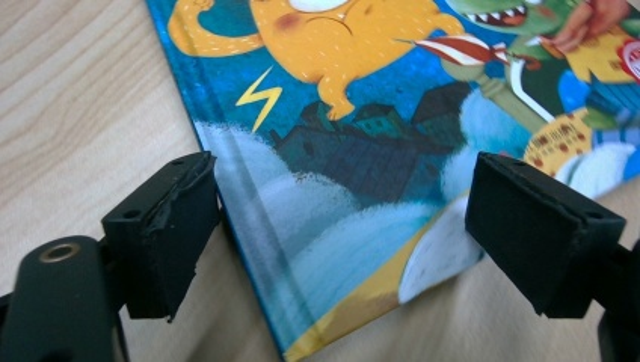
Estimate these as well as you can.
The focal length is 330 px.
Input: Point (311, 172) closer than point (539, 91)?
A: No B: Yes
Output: B
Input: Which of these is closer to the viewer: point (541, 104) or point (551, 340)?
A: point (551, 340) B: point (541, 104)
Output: A
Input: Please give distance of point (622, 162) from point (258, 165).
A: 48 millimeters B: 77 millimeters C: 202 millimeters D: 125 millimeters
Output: D
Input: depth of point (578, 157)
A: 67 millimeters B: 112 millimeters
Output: B
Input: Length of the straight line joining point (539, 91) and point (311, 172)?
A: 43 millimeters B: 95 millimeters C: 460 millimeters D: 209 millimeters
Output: B
